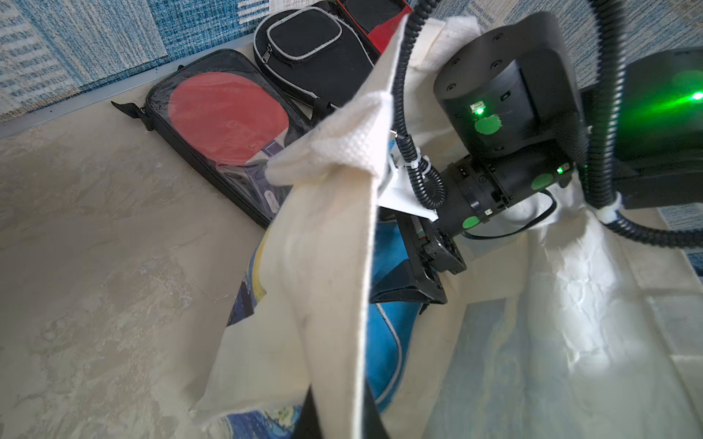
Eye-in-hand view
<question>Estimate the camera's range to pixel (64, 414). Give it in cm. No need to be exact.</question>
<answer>23</answer>
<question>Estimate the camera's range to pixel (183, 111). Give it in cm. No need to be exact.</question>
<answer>34</answer>
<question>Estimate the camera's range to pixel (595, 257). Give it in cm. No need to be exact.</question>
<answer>19</answer>
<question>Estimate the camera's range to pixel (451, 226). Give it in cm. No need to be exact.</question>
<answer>19</answer>
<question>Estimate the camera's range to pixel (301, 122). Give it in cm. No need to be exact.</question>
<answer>40</answer>
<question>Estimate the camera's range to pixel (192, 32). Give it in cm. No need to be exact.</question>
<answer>41</answer>
